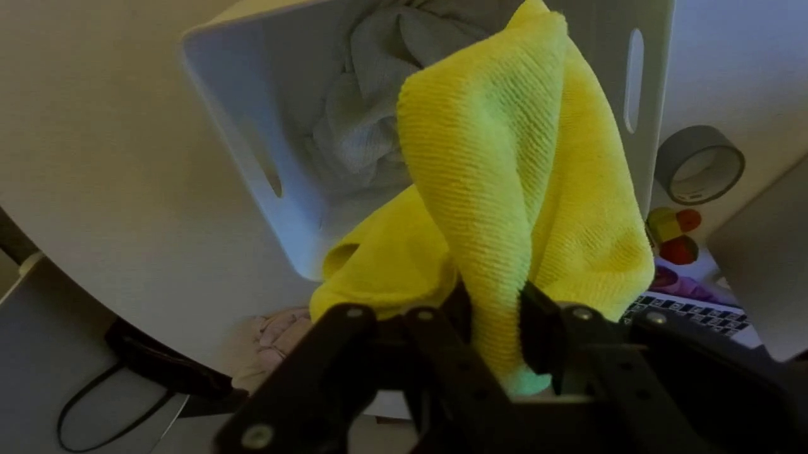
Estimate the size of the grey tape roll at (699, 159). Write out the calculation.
True size ≈ 10.3 cm
Edges: (672, 134), (722, 194)
Size in the image = √((722 - 672)² + (194 - 134)²) = 78 px
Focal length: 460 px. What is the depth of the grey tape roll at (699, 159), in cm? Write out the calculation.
Depth = focal length · true size / size in the image = 460 · 10.3 / 78 = 60.7 cm
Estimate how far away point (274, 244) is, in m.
0.708
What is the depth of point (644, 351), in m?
0.111
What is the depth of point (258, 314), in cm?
82.4
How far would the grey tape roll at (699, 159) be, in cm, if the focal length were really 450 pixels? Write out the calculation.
Depth = focal length · true size / size in the image = 450 · 10.3 / 78 = 59.4 cm
